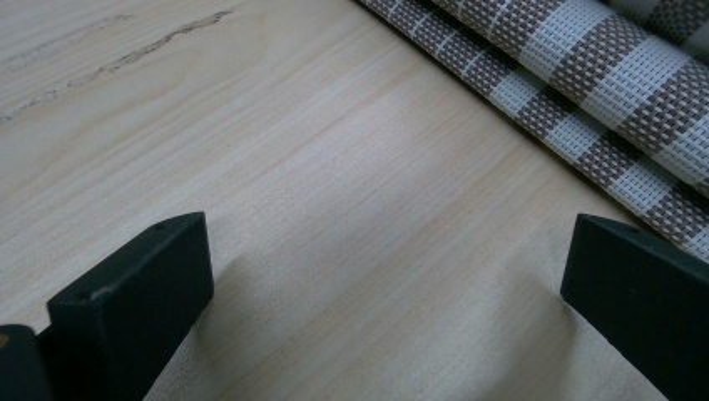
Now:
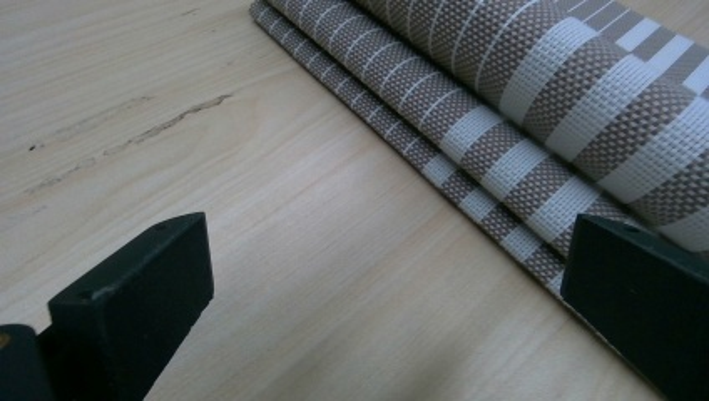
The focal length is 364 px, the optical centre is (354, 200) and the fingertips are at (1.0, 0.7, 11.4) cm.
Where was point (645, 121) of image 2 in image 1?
out of view
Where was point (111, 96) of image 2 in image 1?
[77, 15]
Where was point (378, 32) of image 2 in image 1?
out of view
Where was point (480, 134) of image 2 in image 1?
[580, 36]
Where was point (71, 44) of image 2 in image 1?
out of view
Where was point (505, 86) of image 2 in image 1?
out of view
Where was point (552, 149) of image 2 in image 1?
[699, 47]
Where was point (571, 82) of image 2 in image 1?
out of view
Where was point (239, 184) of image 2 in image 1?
[245, 119]
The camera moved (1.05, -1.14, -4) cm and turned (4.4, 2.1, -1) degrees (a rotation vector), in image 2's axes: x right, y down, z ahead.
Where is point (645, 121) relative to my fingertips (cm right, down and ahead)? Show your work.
In image 1: out of view, so can't triangulate
Depth by eye ≈ 11.2 cm
Right of the camera ≈ 9.1 cm
Down from the camera ≈ -2.5 cm
From the fingertips = (right, down, depth) - fingertips = (9.1, -2.5, 11.2) - (1.0, 0.7, 11.4) = (8.1, -3.2, -0.2) cm
If I closed now, would that point be between the fingertips? no
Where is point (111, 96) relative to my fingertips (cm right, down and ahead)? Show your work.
In image 1: (77, 15)
Lens distortion: small
With the camera's turn undone = (77, 15) rotated by (-4.4, -2.1, 1) degrees = (69, 39)
Disparity in y = 39 - 96 = -57 px
Pixels from centre = 39 - 200 = -161 px
Depth = (focal length * move down - pixels from centre * move ahead) / disparity = (364 * (-1.14) - (-161) * (-4)) / (-57) = (-414.96 - 644) / (-57) = -1058.96 / (-57) = 18.6 cm
Right of the camera ≈ -12.6 cm
Down from the camera ≈ -5.4 cm
From the fingertips = (right, down, depth) - fingertips = (-12.6, -5.4, 18.6) - (1.0, 0.7, 11.4) = (-13.6, -6.1, 7.2) cm
If I closed now, would that point be between the fingertips? no
